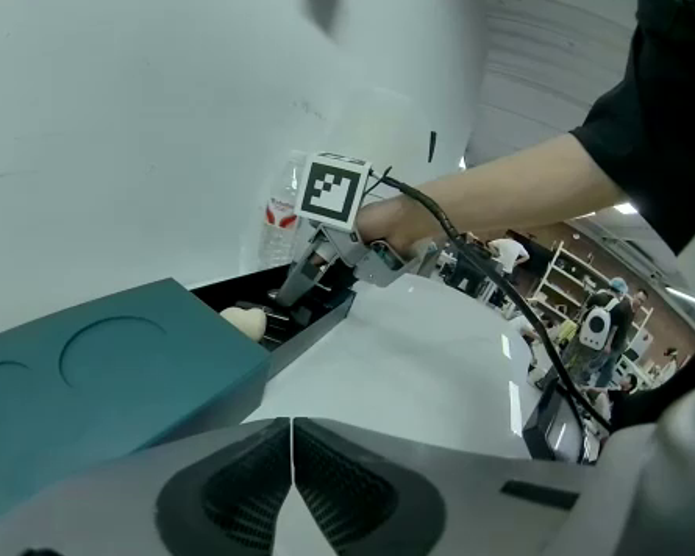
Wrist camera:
Find the distance between the spot at pixel (x=292, y=172) and the camera. 35.7 cm.
how much further back is the spot at pixel (x=359, y=121) compared to the spot at pixel (x=352, y=491) 45.8 cm.
Measure the straight-line distance from the spot at pixel (x=359, y=121) to the spot at pixel (x=327, y=447). 62.2 cm.
Report the depth value at the spot at pixel (x=125, y=253). 21.1 cm.
camera to the spot at pixel (x=327, y=447) longer than camera to the spot at pixel (x=178, y=363)? No.
